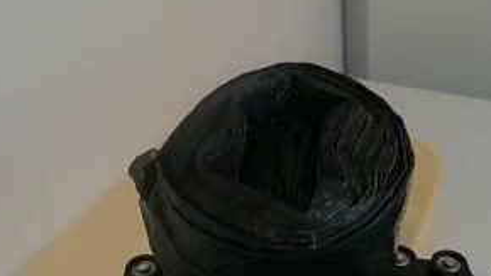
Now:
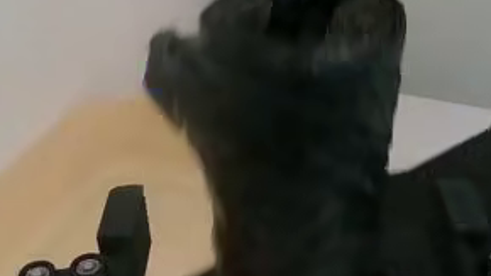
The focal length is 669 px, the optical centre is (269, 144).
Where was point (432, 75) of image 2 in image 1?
out of view
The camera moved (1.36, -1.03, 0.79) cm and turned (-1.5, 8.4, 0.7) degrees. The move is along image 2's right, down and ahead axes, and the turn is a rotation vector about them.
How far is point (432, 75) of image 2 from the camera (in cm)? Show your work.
Same point in image 1: out of view, so can't triangulate
Estimated depth ≈ 96.8 cm
